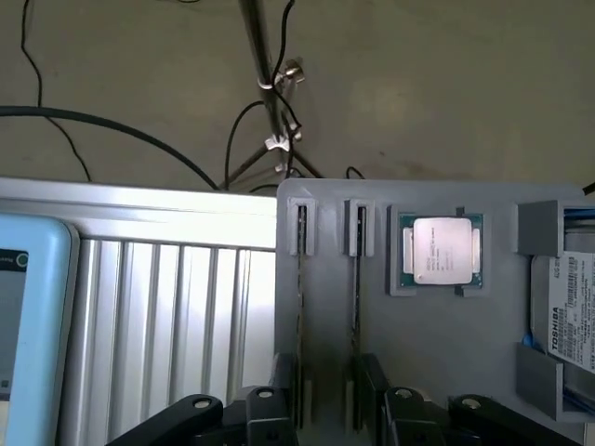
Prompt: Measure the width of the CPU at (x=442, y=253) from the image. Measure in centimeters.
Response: approx. 5.0 cm

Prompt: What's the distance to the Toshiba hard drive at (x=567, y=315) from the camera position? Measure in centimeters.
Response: approx. 20.4 cm

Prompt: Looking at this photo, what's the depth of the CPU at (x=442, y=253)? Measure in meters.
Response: approx. 0.230 m

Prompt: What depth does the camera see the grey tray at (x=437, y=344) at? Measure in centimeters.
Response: approx. 24.2 cm

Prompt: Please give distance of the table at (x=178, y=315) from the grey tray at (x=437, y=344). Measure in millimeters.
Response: approx. 177 mm

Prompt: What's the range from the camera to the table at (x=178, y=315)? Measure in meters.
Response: approx. 0.252 m

